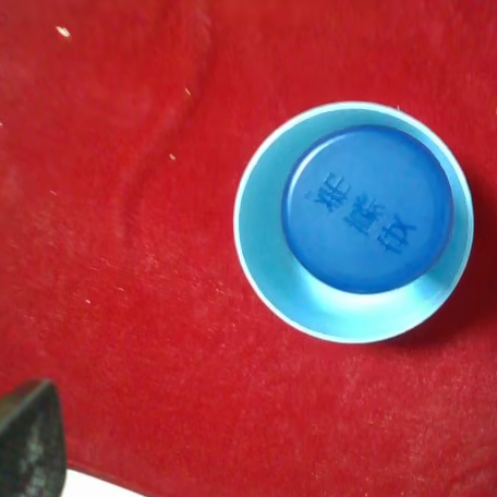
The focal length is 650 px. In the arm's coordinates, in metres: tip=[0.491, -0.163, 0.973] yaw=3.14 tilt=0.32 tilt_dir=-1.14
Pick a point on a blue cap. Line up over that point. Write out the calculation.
Blue cap: pixel (367, 207)
Going straight down, the gripper lands at: (357, 263)
Offset right in the picture ≈ 0.008 m
Offset up in the picture ≈ 0.037 m
Picture right, in the arm's axes = (cos(yaw), sin(yaw)) = (cos(3.14), sin(3.14)) = (-1.000, 0.002)
Picture up, in the arm's axes = (-sin(yaw), cos(yaw)) = (-0.002, -1.000)
Move = offset right × picture right + offset up × picture up = 0.008 × (-1.000, 0.002) + 0.037 × (-0.002, -1.000) = (-0.008, -0.037) m
New position = tip + move = (0.491, -0.163) + (-0.008, -0.037) = (0.483, -0.200) m
Length of the move = √((-0.008)² + (-0.037)²) = 0.038 m
Lined up already (within 0.02 m)? 0.038 ≥ 0.02, so no
